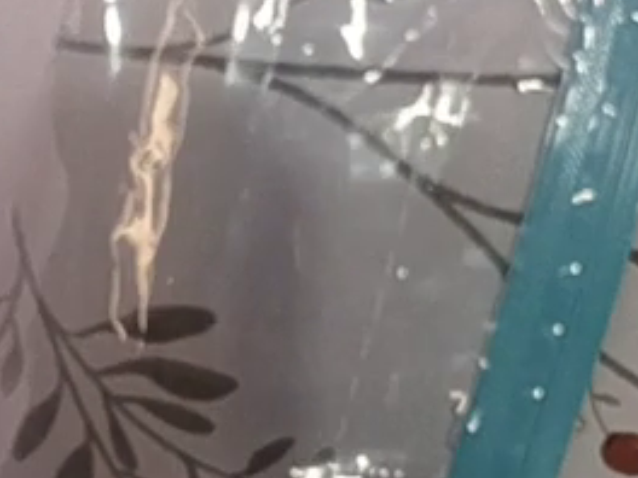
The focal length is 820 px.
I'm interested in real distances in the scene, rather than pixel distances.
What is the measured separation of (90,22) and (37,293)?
0.030 meters

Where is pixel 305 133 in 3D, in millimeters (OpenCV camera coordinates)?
(-1, -11, 88)

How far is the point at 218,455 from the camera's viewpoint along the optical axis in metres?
0.091

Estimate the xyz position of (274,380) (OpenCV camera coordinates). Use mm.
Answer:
(-5, 16, 90)

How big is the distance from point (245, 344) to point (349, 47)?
34mm

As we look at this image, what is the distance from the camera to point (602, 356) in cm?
9.3

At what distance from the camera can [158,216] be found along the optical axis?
88 millimetres

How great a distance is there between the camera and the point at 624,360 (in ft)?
0.307

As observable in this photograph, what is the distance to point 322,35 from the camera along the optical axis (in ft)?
0.286

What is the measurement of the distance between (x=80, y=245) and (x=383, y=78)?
37 mm

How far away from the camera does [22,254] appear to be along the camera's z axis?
0.285ft

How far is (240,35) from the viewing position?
3.41 inches

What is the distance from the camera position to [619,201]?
92 millimetres

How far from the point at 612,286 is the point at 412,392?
0.027 meters

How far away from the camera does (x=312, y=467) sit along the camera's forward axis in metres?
0.092

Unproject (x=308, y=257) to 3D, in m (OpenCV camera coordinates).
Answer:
(-0.001, 0.002, 0.089)

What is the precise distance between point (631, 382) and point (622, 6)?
1.79 inches

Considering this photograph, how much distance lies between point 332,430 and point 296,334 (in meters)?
0.012
